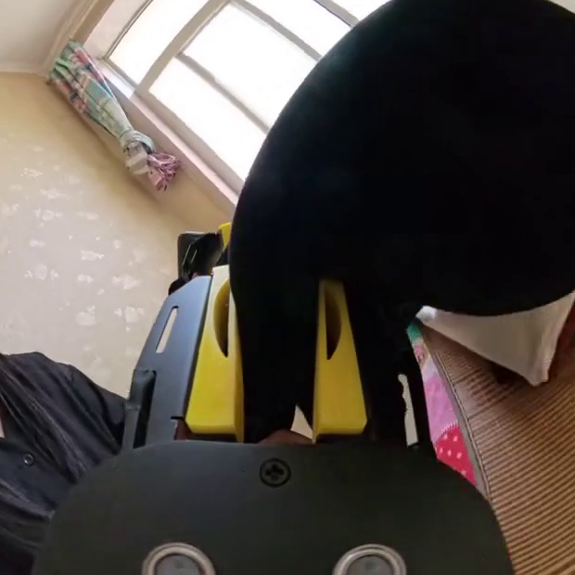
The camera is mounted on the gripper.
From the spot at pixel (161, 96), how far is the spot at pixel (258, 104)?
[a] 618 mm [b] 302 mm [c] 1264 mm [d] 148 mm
a
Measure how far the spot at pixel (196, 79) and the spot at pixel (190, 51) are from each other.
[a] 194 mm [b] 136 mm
a
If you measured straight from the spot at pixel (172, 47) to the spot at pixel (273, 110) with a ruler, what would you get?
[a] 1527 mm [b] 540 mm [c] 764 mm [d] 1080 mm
c
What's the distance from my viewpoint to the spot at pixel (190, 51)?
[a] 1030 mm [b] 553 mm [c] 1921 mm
a
